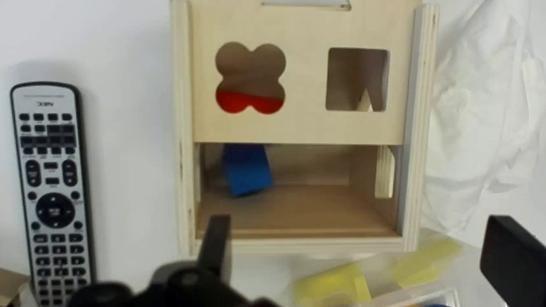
Give the depth of the part-slid lid seen at [304, 69] relative to the camera. Measure in inches. No need to be exact. Answer: 10 inches
Find the difference in distance from the camera, the surface at [95, 220] versus the surface at [310, 139]. Measure in inches. No need to be exact. Answer: 5 inches
Camera-to-surface at [375, 76] range (inches)? No need to be exact. Answer: 10 inches
